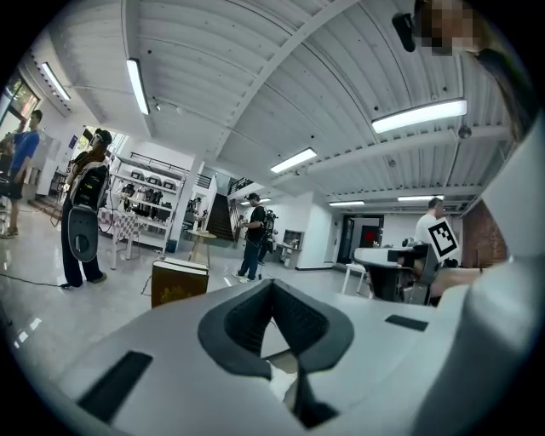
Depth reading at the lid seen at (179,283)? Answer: 0.28 m.
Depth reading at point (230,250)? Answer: 3.69 m.
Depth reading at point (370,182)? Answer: 2.90 m.
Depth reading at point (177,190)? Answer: 2.52 m.
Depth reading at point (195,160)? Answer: 3.00 m.
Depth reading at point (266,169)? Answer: 3.72 m.
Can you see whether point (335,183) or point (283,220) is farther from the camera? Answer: Point (283,220).
